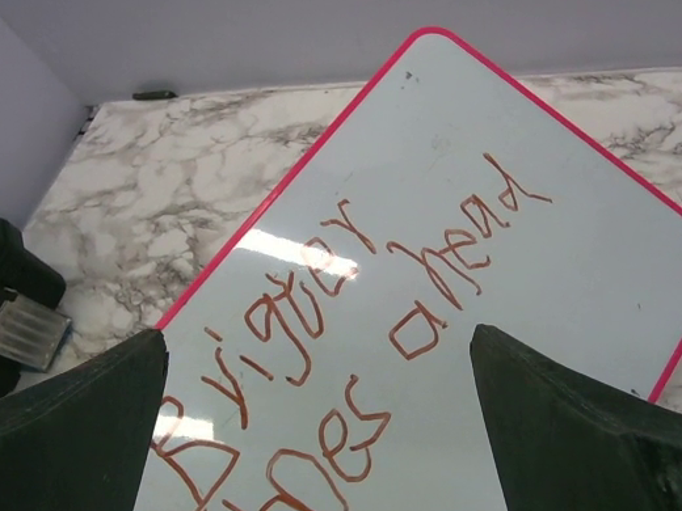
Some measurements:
the whiteboard at (547, 309) depth estimate - 35.9 centimeters
depth at the surface at (0, 21) - 74.1 centimeters
the surface at (312, 34) depth from viewpoint - 63.1 centimeters
true distance the whiteboard at (547, 309) to the surface at (312, 34) - 44.7 centimeters
the surface at (129, 330) z distance from camera - 57.0 centimeters
greater camera distance (the surface at (315, 8), the surface at (49, 173)) - The surface at (49, 173)
measured depth of the surface at (234, 502) - 30.5 centimeters
the surface at (189, 397) observed depth - 31.6 centimeters
